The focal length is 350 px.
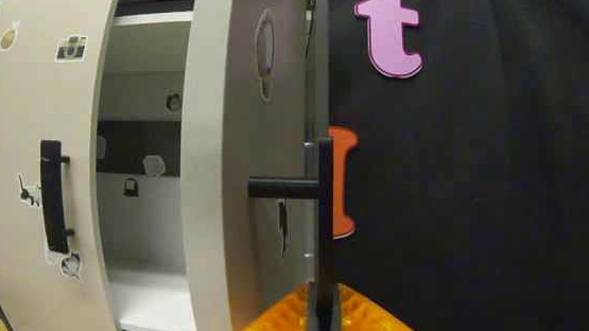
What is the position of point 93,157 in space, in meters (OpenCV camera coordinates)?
(-0.241, -0.004, 0.359)

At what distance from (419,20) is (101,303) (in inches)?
42.95

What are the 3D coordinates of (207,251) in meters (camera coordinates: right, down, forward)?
(-0.032, 0.037, 0.121)

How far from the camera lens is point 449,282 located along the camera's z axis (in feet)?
2.934

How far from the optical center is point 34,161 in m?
0.347

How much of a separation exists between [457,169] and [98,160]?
0.933m

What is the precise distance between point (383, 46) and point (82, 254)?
2.966 feet

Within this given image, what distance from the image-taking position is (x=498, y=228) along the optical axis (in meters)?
0.906

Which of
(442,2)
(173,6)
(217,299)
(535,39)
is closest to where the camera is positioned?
(217,299)

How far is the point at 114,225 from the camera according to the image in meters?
0.667

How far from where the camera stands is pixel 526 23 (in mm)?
808

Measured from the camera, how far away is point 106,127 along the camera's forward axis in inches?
25.83

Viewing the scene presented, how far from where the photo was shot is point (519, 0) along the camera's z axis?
0.824 m

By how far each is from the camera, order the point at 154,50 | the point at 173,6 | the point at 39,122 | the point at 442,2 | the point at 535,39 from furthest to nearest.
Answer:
the point at 442,2 → the point at 535,39 → the point at 173,6 → the point at 154,50 → the point at 39,122

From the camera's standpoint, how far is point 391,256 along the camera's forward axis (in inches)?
35.12

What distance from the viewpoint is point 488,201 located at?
2.977 ft

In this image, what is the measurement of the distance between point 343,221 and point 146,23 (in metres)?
0.708

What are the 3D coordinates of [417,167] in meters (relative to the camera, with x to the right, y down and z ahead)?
(0.339, 0.010, 0.899)

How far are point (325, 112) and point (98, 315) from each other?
1.383 feet

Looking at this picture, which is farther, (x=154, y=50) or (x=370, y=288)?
(x=370, y=288)

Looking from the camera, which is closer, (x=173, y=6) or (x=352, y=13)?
(x=173, y=6)

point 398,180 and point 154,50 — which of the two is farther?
point 398,180

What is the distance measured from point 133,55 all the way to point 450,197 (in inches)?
34.83
